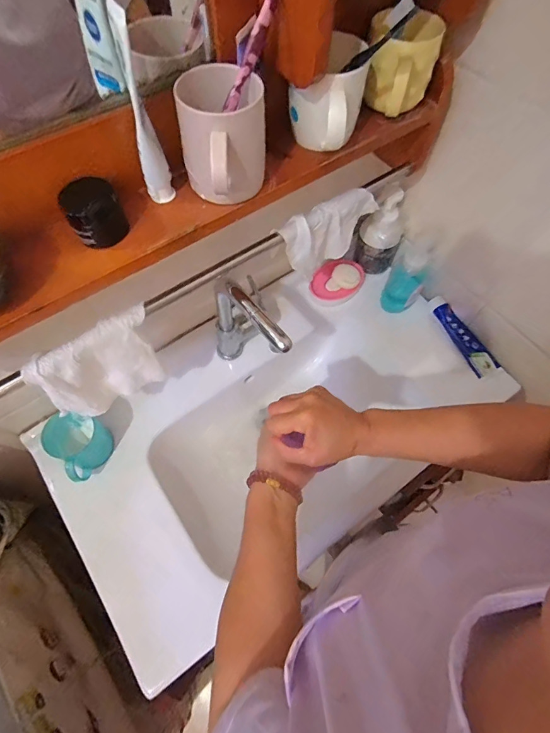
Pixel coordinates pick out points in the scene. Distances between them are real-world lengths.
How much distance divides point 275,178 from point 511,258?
0.430m

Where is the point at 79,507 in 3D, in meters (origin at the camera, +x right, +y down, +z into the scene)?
(-0.325, 0.235, 0.647)

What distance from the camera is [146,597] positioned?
1.943 ft

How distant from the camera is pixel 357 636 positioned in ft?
0.825

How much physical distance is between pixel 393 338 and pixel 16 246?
65.4 centimetres

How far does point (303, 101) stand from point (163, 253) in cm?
22.6

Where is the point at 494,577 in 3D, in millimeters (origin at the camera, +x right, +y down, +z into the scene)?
(144, 138, 254)

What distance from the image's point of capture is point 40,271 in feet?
1.309

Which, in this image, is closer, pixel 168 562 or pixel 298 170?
pixel 298 170

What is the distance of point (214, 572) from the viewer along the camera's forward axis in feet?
2.020

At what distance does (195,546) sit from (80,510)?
0.660ft

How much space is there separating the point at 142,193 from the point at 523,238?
564 mm

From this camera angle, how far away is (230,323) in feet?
2.202

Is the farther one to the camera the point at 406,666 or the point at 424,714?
the point at 406,666

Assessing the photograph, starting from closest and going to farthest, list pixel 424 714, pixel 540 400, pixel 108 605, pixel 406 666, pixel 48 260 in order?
pixel 424 714 < pixel 406 666 < pixel 48 260 < pixel 108 605 < pixel 540 400

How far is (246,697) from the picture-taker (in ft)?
0.955

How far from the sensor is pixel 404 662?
0.225 meters

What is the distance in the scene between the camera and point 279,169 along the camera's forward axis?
474 mm

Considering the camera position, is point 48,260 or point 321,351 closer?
point 48,260

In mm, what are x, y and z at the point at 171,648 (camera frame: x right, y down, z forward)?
(-151, 410, 564)

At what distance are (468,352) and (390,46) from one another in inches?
20.51

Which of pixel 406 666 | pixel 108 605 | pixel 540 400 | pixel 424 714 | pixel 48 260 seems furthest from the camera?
pixel 540 400

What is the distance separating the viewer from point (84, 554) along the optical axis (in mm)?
614
